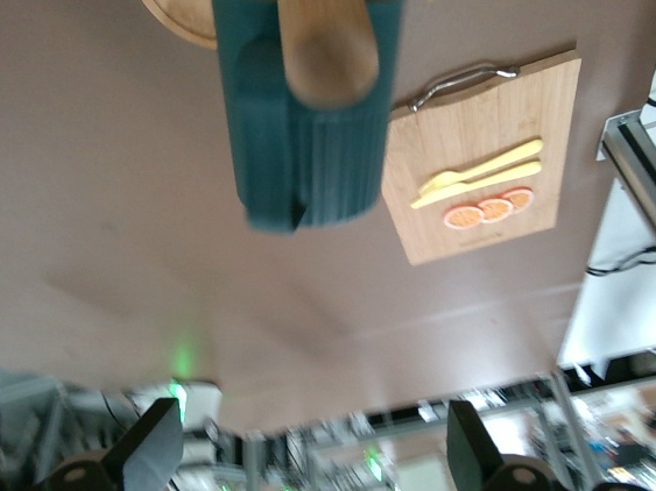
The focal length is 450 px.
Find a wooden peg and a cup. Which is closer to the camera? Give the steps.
Wooden peg: pixel (329, 41), depth ≈ 11.3 cm
Cup: pixel (304, 134), depth ≈ 15.8 cm
Comparison: 11.3 < 15.8
Answer: wooden peg
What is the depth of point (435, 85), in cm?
47.3
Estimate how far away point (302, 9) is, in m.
0.112
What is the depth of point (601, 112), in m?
0.543
